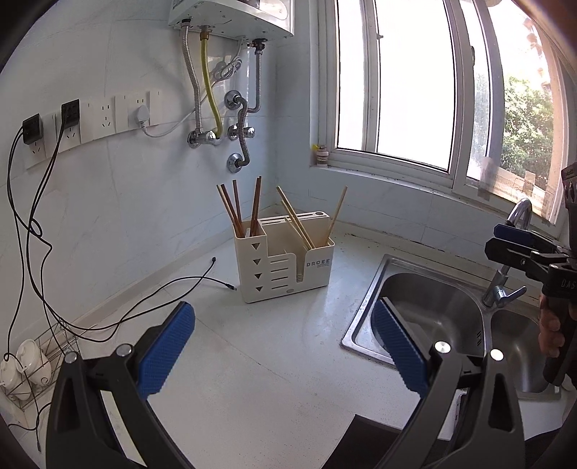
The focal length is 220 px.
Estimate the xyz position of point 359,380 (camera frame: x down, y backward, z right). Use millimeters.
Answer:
(243, -317, 129)

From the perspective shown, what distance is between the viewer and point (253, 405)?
283mm

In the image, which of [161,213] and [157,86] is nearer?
[157,86]

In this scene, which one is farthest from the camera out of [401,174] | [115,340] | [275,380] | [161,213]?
[401,174]

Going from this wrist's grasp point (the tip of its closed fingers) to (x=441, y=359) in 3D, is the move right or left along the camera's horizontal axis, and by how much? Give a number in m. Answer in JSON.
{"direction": "right", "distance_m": 0.057}

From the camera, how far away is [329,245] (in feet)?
1.671

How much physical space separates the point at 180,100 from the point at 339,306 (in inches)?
25.08

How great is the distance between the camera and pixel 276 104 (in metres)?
0.719

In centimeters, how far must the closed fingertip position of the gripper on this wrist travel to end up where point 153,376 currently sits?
8.7

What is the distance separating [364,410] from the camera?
0.265 m

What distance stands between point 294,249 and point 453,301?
501mm

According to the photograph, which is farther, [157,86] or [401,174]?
[401,174]

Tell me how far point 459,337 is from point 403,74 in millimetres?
857

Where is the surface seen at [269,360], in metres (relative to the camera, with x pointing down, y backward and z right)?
(0.217, -0.363, -0.028)

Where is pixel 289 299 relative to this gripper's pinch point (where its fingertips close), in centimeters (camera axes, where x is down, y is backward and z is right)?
(10.0, -37.3, 1.1)

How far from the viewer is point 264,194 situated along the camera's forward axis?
851mm

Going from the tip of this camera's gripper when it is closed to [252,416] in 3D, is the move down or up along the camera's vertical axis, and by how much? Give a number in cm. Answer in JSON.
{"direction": "down", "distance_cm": 23.9}

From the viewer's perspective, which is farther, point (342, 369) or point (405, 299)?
point (405, 299)

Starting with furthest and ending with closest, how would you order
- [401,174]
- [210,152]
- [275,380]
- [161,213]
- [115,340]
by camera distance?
[401,174]
[210,152]
[161,213]
[115,340]
[275,380]

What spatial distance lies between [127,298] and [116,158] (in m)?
0.351

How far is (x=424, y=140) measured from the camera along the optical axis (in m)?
0.609

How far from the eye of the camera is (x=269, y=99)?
686 mm

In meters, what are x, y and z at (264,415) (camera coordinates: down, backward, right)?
(0.272, -0.269, -0.033)

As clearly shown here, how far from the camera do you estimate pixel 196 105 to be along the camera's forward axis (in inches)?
17.67

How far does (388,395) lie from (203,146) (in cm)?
71.7

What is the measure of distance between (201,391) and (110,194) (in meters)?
0.444

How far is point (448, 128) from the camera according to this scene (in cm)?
53.4
